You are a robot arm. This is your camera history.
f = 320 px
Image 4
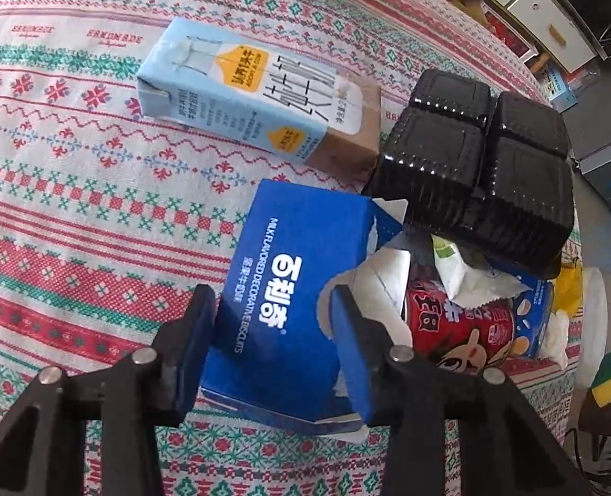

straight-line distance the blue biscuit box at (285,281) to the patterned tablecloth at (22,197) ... 14 centimetres.
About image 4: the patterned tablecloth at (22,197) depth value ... 11 centimetres.
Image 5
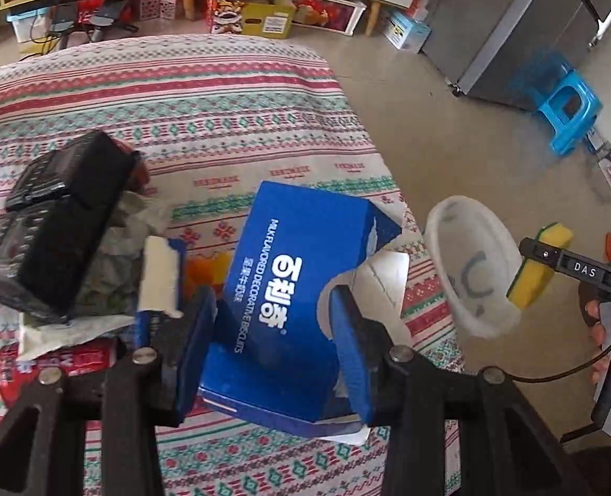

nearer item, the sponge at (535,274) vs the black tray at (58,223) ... The black tray.
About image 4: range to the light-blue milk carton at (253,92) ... 13 centimetres.
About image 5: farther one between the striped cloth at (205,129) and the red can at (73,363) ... The striped cloth.
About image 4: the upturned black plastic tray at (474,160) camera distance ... 13 centimetres.
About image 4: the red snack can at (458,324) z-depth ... 13 centimetres.
